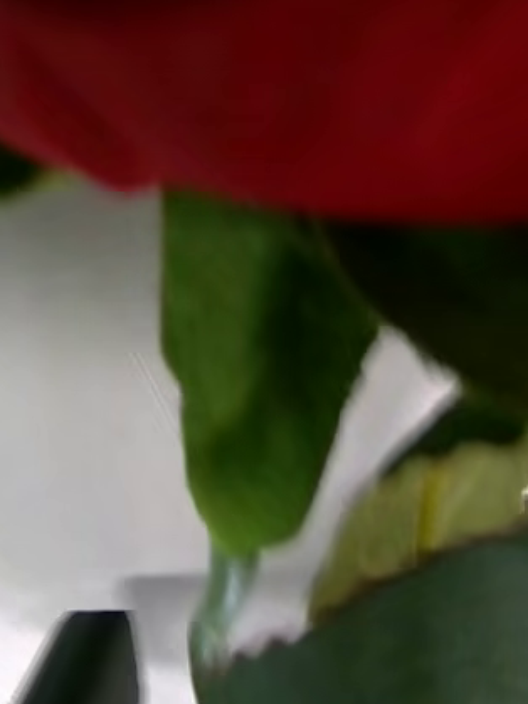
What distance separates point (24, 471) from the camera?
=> 10.1cm.
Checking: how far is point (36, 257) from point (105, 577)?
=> Close to 5.5cm.
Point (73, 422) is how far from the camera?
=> Estimated at 9.6cm.
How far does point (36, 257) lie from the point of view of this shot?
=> Around 8.4cm.
